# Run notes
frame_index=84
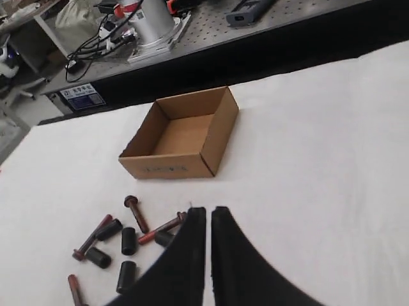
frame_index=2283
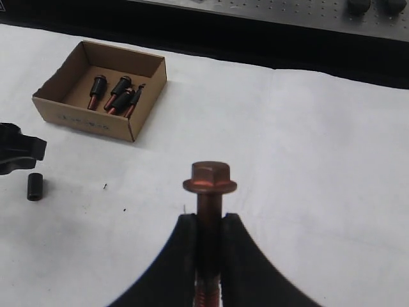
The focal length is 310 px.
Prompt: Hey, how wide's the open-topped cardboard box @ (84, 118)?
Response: 0.165 m

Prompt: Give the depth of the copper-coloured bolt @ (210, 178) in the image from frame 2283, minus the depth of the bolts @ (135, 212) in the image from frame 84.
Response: -0.337 m

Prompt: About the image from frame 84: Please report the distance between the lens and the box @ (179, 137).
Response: 0.540 m

